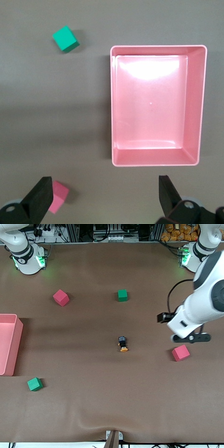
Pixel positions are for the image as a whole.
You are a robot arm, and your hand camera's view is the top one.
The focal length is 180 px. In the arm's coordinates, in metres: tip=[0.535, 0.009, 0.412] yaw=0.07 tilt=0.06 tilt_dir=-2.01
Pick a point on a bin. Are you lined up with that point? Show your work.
Bin: at (200, 103)
Going straight down, the gripper lands at: (116, 108)
Error right in the picture ≈ 0.224 m
Error up in the picture ≈ 0.025 m
Picture right, in the arm's axes = (cos(yaw), sin(yaw)) = (cos(0.07), sin(0.07)) = (0.998, 0.070)
Picture up, in the arm's axes = (-sin(yaw), cos(yaw)) = (-0.070, 0.998)
Move = error right × picture right + error up × picture up = 0.224 × (0.998, 0.070) + 0.025 × (-0.070, 0.998) = (0.222, 0.041) m
Goal = tip + move = (0.535, 0.009) + (0.222, 0.041) = (0.757, 0.050) m
Distance to move = √(0.222² + 0.041²) = 0.226 m
Lined up (within 0.02 m)? 0.226 ≥ 0.02, so no
